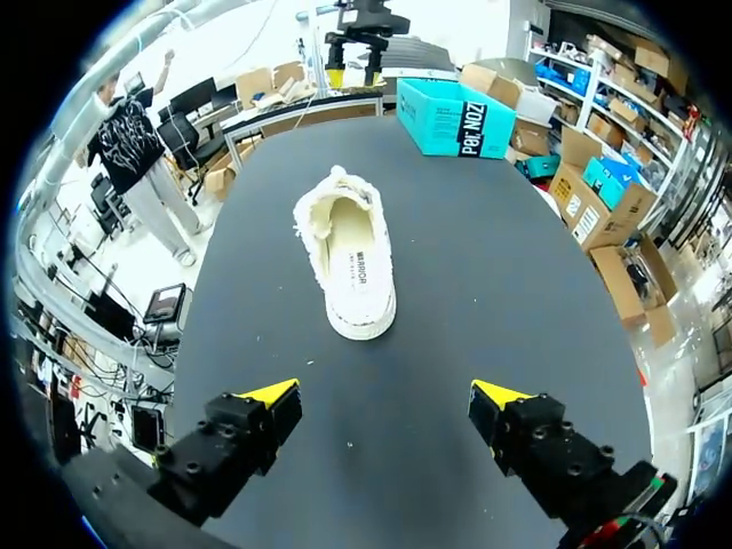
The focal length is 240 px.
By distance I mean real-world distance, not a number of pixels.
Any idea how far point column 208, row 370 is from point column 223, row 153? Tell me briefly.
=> Just about 96.2 in.
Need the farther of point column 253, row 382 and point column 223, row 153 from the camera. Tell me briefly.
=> point column 223, row 153
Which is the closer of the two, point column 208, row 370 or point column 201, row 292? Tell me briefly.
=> That would be point column 208, row 370.
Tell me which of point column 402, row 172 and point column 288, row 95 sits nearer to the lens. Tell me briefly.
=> Point column 402, row 172 is nearer.
